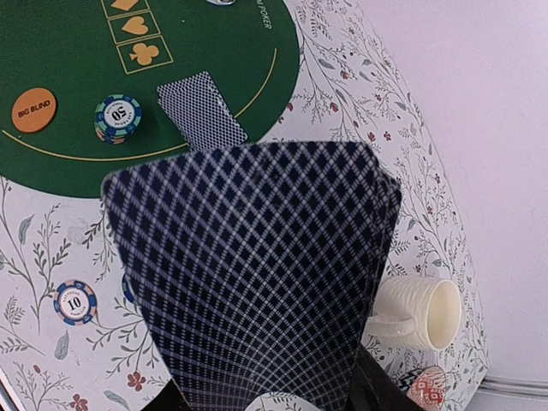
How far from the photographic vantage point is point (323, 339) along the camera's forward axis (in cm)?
7.2

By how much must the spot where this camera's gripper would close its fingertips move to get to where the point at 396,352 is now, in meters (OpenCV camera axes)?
(0.172, 0.160, 0.262)

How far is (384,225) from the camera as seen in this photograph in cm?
6.0

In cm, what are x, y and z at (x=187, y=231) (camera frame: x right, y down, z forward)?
(-1.6, 0.5, 5.2)

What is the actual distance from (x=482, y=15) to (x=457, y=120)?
197 mm

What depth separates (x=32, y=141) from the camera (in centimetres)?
20.2

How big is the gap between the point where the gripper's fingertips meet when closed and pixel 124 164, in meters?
0.22

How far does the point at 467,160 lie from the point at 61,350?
63.5 centimetres

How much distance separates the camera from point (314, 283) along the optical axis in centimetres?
6.4

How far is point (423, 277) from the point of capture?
0.32 m

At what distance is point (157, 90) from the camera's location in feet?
0.87

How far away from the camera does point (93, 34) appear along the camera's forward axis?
243mm

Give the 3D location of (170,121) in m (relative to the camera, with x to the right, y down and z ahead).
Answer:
(-0.105, -0.083, 0.271)

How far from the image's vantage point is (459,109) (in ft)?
1.42

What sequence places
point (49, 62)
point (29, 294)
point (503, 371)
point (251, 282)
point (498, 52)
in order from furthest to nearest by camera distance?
point (503, 371), point (498, 52), point (49, 62), point (29, 294), point (251, 282)

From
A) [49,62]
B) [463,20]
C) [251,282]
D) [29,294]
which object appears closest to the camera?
[251,282]

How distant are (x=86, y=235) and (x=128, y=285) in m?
0.06

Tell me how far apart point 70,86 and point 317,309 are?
304 mm

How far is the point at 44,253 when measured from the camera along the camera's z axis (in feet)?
0.64

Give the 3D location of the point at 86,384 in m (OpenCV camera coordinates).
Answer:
(-0.168, 0.161, 0.185)

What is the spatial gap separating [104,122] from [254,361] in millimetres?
226

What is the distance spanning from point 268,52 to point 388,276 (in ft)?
1.11

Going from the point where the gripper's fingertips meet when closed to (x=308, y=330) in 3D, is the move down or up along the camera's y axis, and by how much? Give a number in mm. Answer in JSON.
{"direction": "up", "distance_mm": 19}

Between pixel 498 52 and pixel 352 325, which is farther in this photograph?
pixel 498 52

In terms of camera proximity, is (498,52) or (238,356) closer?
(238,356)

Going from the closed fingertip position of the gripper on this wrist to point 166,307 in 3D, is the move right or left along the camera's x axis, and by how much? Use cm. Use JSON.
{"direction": "left", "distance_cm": 2.4}

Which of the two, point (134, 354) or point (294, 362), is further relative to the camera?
point (134, 354)
